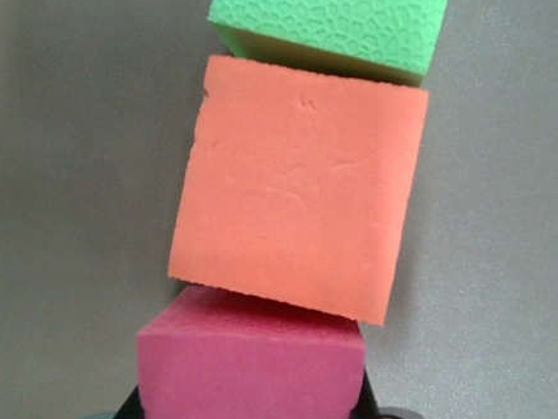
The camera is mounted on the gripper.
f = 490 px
[request] distance camera pixel (x=307, y=241)
Reply in plain English.
[reply] Maybe 126 mm.
[request] Identify the one closer to the camera: pixel (x=81, y=379) or pixel (x=291, y=399). Reply in plain English.
[reply] Pretty sure it's pixel (x=291, y=399).
[request] In this photo, does pixel (x=145, y=412) lie less than 210 mm from the point the shot was taken from?
[reply] Yes.
[request] Give me the direct distance from pixel (x=81, y=379) to pixel (x=367, y=232). Reply in plain English.
[reply] Somewhere around 135 mm.
